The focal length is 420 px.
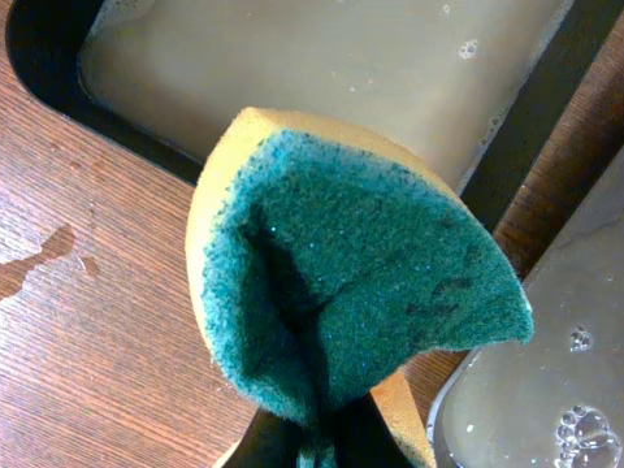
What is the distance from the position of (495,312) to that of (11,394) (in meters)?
0.22

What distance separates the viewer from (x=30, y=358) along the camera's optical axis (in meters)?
0.20

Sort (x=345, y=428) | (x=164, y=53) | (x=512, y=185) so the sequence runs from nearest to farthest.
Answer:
(x=345, y=428) < (x=512, y=185) < (x=164, y=53)

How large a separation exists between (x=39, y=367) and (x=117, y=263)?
0.06 meters

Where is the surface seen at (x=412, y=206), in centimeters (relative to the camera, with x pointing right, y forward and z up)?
(1.6, 6.7, 0.4)

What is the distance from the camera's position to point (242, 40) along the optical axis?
187 millimetres

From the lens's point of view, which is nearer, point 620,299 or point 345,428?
point 345,428

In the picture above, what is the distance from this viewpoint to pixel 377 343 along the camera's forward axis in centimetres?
7.3

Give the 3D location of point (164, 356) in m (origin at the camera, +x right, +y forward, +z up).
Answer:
(-0.070, 0.202, -0.059)

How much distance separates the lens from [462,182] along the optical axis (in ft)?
0.64

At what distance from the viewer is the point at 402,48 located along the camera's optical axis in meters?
0.19

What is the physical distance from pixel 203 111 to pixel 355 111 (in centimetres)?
6.8

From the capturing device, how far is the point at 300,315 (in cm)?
7.5

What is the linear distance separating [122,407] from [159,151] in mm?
124

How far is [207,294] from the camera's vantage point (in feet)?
0.21

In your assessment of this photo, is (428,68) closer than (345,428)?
No

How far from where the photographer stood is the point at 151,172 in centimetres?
19.4
